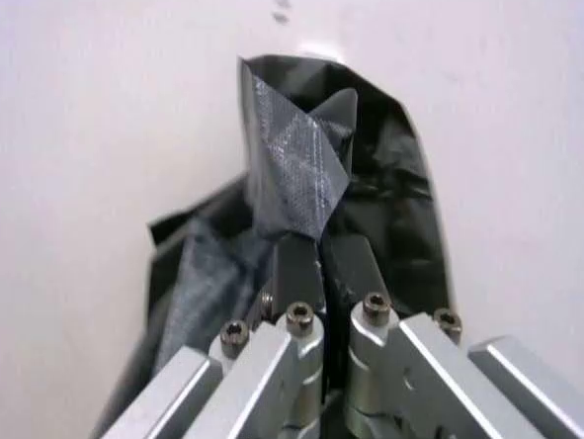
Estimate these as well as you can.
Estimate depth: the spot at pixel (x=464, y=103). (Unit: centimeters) roughly 34.7 cm
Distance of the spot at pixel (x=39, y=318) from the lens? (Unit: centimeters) roughly 42.2 cm
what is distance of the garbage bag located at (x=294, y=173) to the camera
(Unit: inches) roughly 5.0 in
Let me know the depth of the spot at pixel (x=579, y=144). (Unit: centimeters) roughly 33.6 cm
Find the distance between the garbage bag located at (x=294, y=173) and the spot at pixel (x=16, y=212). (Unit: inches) roughly 18.7 in
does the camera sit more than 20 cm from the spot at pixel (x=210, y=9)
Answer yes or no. yes
